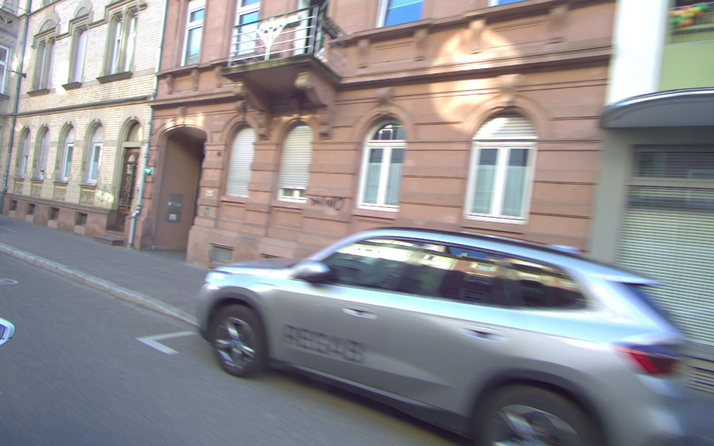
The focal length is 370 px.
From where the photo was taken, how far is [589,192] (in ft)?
17.7

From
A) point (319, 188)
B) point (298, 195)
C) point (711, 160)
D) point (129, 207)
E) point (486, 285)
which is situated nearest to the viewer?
point (486, 285)

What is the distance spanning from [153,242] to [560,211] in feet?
36.3

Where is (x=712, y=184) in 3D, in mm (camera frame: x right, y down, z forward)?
(4529, -598, 4699)

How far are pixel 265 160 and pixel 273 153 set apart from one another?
0.26m

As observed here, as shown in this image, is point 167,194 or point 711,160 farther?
point 167,194

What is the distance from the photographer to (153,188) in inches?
441

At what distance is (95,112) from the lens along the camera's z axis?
13.2 m

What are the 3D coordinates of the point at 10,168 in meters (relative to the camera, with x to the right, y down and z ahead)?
(-16.19, -2.87, 17.10)

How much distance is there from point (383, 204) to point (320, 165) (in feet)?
5.43

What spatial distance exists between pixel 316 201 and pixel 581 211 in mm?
4872

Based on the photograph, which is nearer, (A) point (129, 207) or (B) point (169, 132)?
(B) point (169, 132)

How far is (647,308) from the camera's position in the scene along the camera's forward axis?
233 cm

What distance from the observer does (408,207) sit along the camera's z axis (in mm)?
6828

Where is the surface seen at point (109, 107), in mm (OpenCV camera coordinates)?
(-8639, -4185, 12735)

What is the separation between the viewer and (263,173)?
8.79 m

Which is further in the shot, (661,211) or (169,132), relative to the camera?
(169,132)

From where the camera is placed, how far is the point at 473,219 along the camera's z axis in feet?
21.2

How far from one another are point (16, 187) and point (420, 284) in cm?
2135

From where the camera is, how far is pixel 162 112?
36.4ft

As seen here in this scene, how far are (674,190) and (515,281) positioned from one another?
155 inches

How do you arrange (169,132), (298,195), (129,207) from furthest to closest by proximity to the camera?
1. (129,207)
2. (169,132)
3. (298,195)

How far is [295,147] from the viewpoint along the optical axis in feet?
28.3
